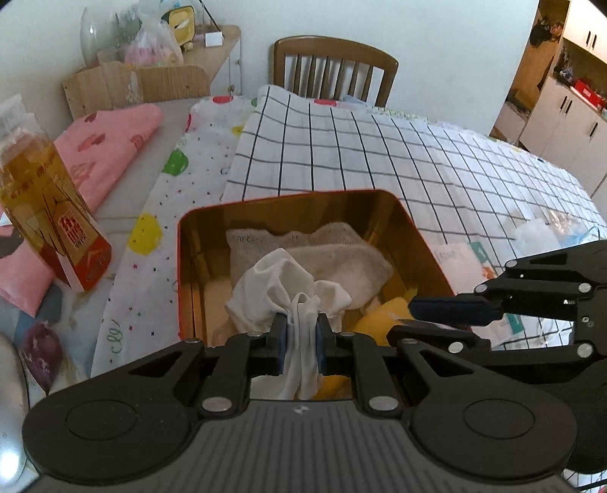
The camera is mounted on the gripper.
(1) Please report the distance between the lens and the surface at (330, 173).
A. 7.2 centimeters
B. 15.8 centimeters
C. 34.5 centimeters
Solution: C
(2) Who is nearer to the camera, the surface at (512, 129) or the surface at (378, 297)?
A. the surface at (378, 297)
B. the surface at (512, 129)
Solution: A
(3) Identify whichever of the surface at (193, 89) and the surface at (264, 14) lies farther from the camera.
A. the surface at (264, 14)
B. the surface at (193, 89)
Solution: A
(4) Where along the depth axis is the surface at (297, 171), counting from the camera?
A. 18.0 centimeters
B. 33.9 centimeters
Solution: B
